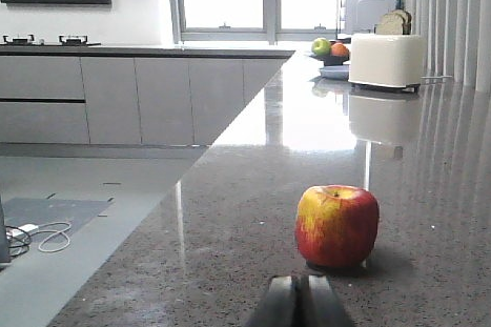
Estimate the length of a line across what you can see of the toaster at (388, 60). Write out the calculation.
Real span ≈ 23.1 cm
Edges: (350, 59), (424, 62)
Apparent span = sqrt((424 - 350)^2 + (62 - 59)^2) = 74 px
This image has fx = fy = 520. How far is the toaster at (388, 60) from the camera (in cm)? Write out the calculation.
Depth = focal length * real span / apparent span = 520 * 23.1 / 74 = 162.3 cm
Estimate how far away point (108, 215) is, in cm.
317.8
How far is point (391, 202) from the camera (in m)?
0.602
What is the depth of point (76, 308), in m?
0.372
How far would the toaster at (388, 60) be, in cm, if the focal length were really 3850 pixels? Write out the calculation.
Depth = focal length * real span / apparent span = 3850 * 23.1 / 74 = 1201.8 cm
